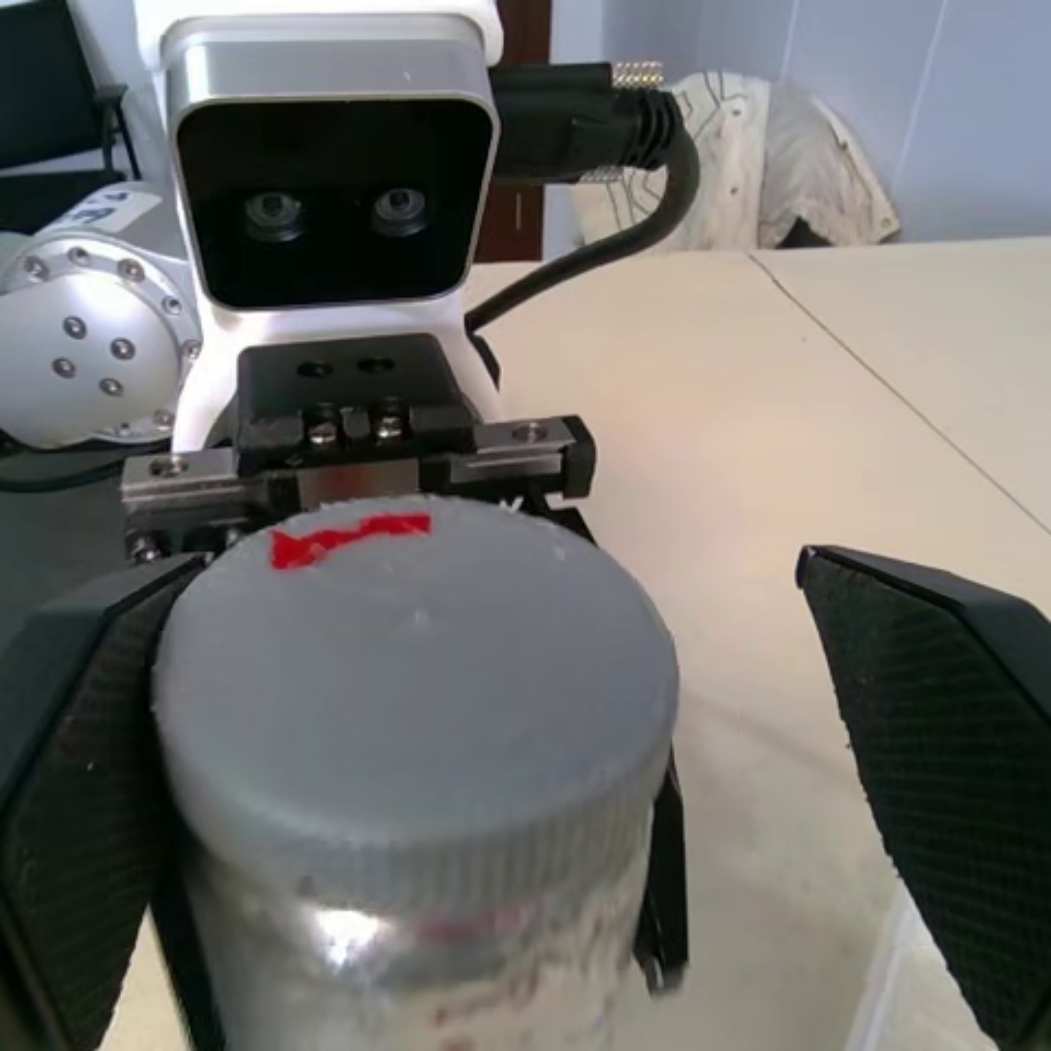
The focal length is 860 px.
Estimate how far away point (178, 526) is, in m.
0.130
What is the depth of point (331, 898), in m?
0.066
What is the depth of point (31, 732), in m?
0.060
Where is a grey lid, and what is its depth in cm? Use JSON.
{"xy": [412, 721], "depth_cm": 7.1}
